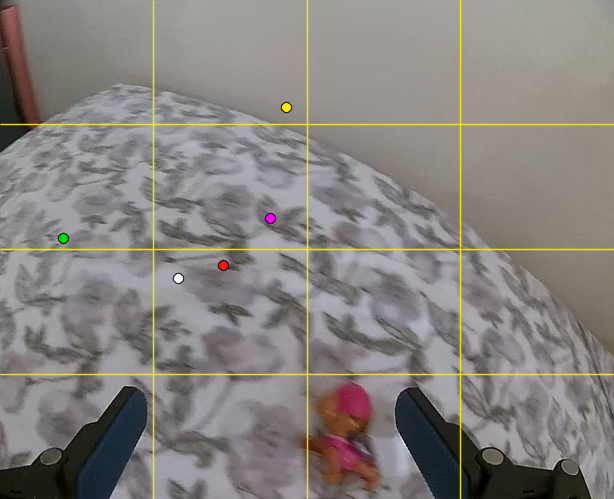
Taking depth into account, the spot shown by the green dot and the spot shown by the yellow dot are 38 centimeters apart.
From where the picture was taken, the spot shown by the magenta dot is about 35 centimeters away.
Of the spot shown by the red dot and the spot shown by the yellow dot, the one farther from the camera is the spot shown by the yellow dot.
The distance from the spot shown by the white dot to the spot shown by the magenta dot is 12 centimeters.
